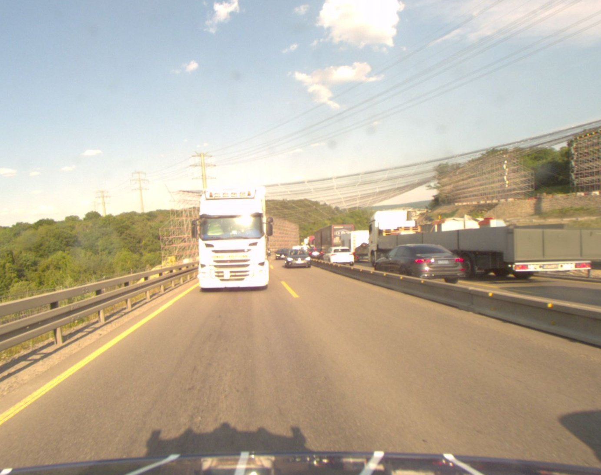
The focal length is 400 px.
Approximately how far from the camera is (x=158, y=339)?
701 centimetres

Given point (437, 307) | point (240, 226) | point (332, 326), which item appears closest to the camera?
point (332, 326)

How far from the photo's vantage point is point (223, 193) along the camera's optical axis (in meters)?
14.1

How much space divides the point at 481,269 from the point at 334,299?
6.62 metres

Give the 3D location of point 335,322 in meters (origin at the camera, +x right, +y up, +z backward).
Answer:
(0.67, -1.79, -8.42)

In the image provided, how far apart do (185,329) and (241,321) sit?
1.34 m

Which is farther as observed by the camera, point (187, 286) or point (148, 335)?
point (187, 286)

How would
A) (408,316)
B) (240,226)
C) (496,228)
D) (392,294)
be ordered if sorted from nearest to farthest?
(408,316)
(392,294)
(240,226)
(496,228)

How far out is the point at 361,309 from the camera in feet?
33.7

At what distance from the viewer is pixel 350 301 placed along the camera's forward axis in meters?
11.6

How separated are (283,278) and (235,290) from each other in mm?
5073

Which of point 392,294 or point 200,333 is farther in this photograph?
point 392,294

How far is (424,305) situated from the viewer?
10602 mm

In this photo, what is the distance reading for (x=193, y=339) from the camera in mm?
7072

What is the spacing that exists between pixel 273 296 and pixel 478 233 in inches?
317

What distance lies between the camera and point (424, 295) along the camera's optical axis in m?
11.1

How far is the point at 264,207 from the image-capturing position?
16909mm

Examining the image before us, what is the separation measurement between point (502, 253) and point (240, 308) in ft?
30.0

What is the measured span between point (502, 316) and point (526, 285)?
791 cm

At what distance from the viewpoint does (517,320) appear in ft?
24.9

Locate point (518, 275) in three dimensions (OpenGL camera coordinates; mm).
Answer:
(8293, -1508, -16810)

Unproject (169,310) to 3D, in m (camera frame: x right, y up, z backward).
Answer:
(-3.67, -2.00, -10.51)

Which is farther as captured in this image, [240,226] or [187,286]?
[187,286]
